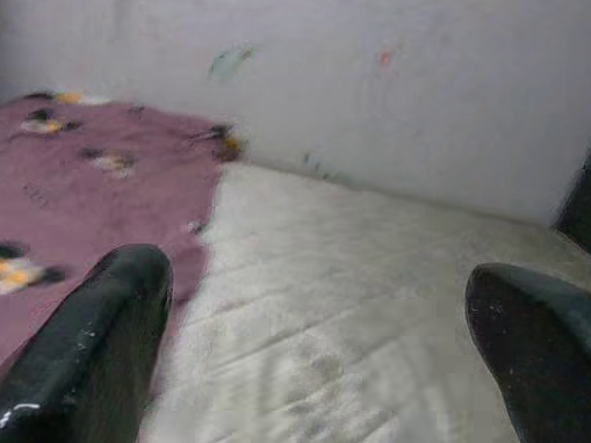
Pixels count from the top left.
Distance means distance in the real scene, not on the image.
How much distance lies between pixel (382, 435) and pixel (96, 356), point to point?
Approximately 58.4 centimeters.

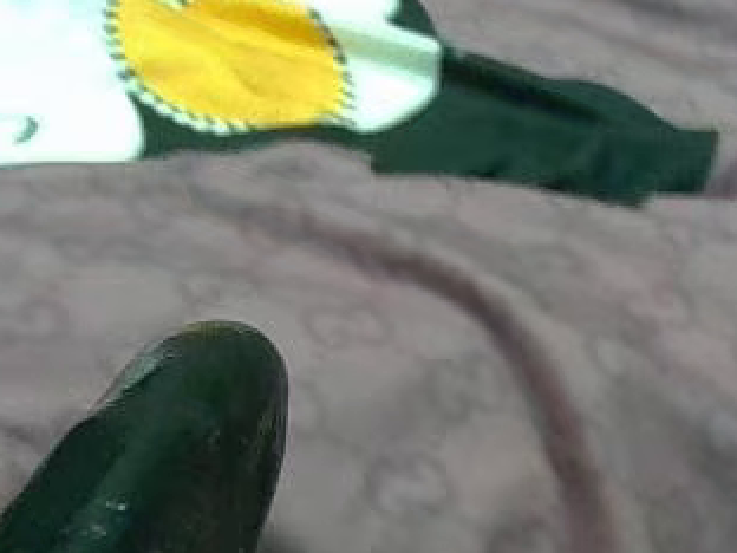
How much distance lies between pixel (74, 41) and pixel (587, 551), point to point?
Approximately 20.0 centimeters.

